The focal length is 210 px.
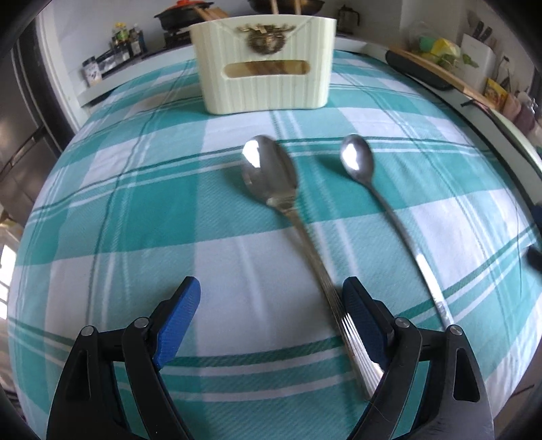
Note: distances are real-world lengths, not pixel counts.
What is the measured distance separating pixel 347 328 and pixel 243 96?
24.9cm

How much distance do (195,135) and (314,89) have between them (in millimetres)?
150

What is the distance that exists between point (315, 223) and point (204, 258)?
79 mm

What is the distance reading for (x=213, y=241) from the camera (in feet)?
0.451

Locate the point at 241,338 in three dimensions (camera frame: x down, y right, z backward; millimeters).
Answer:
(63, -16, -103)

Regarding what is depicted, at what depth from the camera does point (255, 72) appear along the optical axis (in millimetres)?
189

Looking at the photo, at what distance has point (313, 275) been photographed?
0.401 ft

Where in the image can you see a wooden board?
(441,70)

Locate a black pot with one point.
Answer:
[182,13]

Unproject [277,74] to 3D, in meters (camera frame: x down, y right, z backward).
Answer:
(-0.169, 0.009, -0.193)

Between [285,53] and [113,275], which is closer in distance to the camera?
[113,275]

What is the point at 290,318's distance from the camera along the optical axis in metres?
0.109

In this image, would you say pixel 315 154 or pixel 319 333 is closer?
pixel 319 333

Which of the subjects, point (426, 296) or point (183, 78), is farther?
point (183, 78)

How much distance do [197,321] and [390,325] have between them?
3.98 inches

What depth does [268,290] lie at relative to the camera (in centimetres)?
11.8

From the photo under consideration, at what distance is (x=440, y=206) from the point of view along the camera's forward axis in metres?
0.148

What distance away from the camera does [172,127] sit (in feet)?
0.743

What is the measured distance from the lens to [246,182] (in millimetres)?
152

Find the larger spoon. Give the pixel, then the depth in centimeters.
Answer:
(271, 172), 15.1 centimeters

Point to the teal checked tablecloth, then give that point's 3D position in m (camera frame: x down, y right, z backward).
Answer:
(134, 202), at (-0.019, -0.121, -0.160)

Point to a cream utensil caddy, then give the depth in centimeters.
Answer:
(264,63), 18.0 centimeters

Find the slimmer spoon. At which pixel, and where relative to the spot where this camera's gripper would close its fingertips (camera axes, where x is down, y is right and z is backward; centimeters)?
[357,156], offset (-9.1, 7.5, -2.8)
